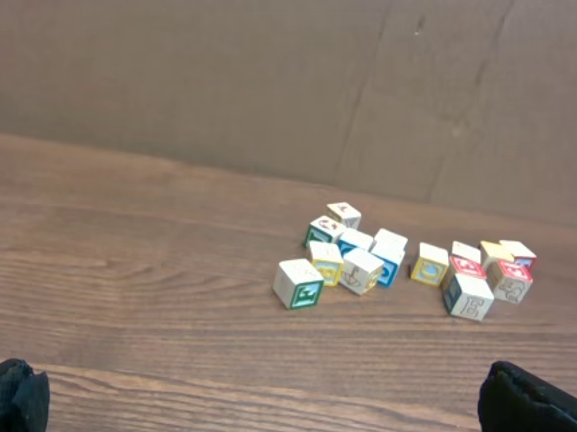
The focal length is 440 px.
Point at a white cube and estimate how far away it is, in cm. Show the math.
Position in the image: (468, 298)
Edge pixels: (463, 317), (473, 278)
Size in the image = sqrt((473 - 463)**2 + (317 - 278)**2) = 40 px
Real size ~ 3.8 cm
Depth = focal length * real size / size in the image = 440 * 3.8 / 40 = 41.8 cm
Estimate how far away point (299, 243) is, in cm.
47.8
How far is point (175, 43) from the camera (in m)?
0.544
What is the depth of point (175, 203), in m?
0.506
